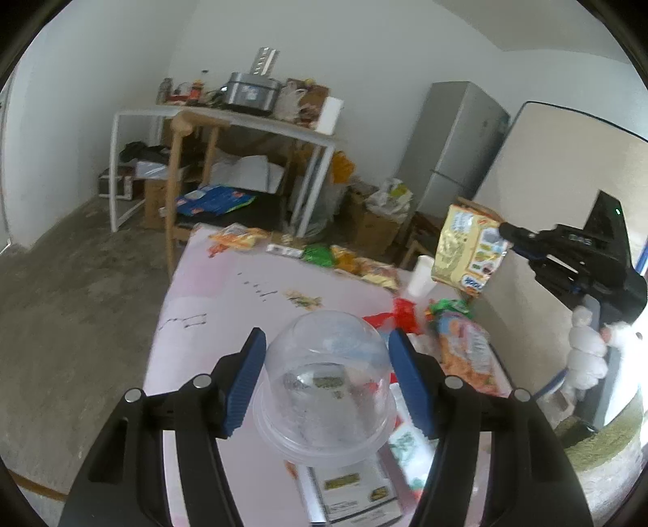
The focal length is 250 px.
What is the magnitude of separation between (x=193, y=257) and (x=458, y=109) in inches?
81.42

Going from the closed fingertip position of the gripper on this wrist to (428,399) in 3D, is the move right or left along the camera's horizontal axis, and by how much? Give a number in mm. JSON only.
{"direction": "right", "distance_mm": 33}

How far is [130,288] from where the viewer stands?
32.77 inches

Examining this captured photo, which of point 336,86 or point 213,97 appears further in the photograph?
point 336,86

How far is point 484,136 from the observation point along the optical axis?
5.034ft

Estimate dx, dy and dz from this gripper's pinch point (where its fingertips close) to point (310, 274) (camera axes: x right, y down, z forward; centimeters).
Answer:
(-2.8, -2.9, 36.5)

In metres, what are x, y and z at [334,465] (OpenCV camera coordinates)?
(0.005, 0.100, 0.099)

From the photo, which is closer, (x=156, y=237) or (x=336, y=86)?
(x=156, y=237)

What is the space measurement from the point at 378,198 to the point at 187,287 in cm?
169.7

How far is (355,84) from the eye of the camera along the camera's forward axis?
1794 millimetres

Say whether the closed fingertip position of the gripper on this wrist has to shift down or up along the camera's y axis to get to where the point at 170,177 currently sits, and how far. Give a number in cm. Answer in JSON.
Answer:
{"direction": "up", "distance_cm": 28.9}

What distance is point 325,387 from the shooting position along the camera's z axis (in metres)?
0.099

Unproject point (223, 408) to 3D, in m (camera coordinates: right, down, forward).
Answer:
(-0.030, 0.041, 0.062)

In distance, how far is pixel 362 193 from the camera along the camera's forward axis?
198.8cm

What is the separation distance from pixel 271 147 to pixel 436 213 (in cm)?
147.4

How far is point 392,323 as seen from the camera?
0.438m

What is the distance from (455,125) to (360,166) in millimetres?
1020

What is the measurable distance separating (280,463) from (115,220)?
1497 millimetres

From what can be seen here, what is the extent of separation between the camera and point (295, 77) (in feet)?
5.615

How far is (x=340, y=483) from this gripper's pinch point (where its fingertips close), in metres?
0.167

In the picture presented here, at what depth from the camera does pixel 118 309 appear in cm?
72.9

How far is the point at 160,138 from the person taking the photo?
1396 mm

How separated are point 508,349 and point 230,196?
1687 millimetres

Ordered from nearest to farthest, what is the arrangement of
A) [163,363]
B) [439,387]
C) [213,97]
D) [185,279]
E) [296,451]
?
[439,387] → [296,451] → [163,363] → [185,279] → [213,97]

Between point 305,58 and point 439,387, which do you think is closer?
point 439,387

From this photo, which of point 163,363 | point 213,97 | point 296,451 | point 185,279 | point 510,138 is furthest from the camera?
point 510,138

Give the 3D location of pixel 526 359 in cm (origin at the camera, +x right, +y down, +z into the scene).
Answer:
(119.0, 51.9, 103.0)
